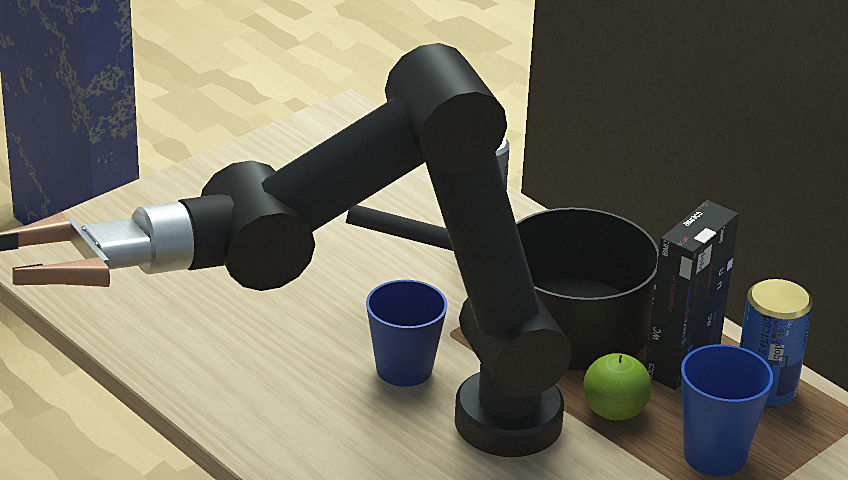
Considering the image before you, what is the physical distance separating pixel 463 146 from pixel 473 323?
262mm

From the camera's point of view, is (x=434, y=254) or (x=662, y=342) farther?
(x=434, y=254)

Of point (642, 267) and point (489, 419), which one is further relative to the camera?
point (642, 267)

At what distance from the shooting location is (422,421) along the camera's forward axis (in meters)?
2.15

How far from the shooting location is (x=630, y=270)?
91.04 inches

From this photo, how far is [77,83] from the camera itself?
3.26 m

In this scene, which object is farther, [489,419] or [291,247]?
[489,419]

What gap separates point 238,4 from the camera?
425.9 centimetres

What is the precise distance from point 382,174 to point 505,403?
12.78 inches

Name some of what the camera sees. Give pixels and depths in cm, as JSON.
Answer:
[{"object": "can", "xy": [778, 333], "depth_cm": 212.5}, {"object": "pot", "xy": [571, 269], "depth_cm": 234.8}]

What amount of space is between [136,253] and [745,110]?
3.483 feet

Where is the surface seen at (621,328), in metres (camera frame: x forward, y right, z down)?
(2.205, 0.207, 0.093)

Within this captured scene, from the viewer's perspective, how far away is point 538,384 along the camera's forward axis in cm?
206.8

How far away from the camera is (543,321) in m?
2.04

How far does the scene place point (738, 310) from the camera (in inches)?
110.49

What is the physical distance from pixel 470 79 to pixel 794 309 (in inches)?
18.48

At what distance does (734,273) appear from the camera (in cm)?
278.6

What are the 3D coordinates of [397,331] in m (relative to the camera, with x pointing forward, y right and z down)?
(2.138, -0.027, 0.093)
